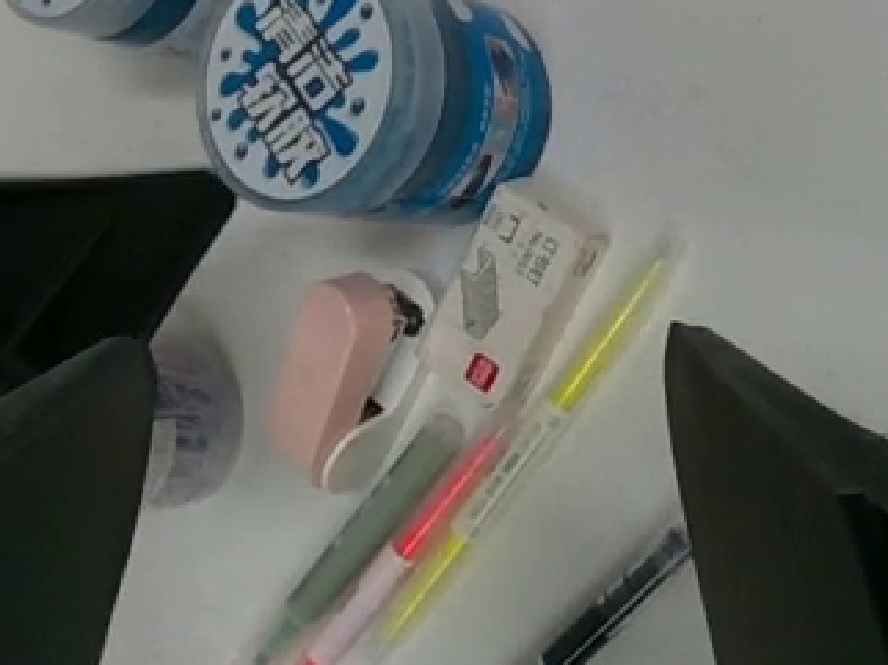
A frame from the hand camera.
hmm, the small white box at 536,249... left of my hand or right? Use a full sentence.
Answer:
With respect to the fingers, the small white box at 536,249 is located on the right.
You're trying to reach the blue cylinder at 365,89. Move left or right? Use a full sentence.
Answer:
From the hand's current position, the blue cylinder at 365,89 is to the left.
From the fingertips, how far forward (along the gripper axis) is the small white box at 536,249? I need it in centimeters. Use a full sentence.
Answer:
The small white box at 536,249 lies ahead of the gripper tips, along the gripper axis, by 9.3cm.
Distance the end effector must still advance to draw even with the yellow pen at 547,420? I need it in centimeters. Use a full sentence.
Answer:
The forward offset of the yellow pen at 547,420 from the gripper's fingertips along the approach axis is 6.2cm.
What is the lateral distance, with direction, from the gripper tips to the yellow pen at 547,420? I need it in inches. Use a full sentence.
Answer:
Laterally, the yellow pen at 547,420 lies away from the gripper tips by 1.3in to the right.
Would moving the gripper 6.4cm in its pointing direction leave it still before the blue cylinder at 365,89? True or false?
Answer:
true
